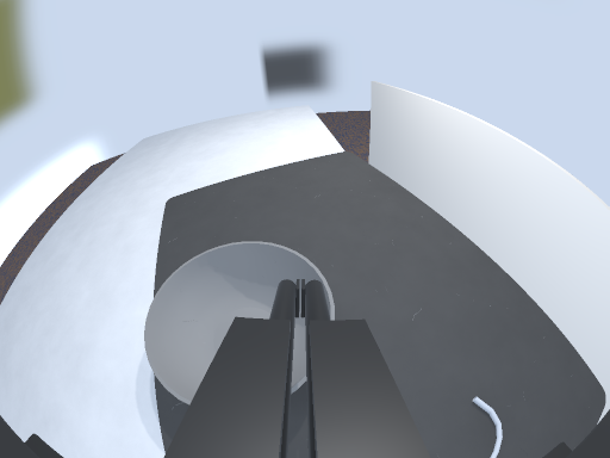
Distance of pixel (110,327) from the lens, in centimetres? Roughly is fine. Around 21 cm
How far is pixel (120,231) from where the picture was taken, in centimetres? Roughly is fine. Around 37 cm
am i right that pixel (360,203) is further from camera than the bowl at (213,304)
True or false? True
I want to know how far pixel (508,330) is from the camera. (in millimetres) Around 175 mm
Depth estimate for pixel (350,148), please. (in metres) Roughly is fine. Around 2.67 m
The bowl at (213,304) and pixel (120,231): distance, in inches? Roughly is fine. Around 12 in
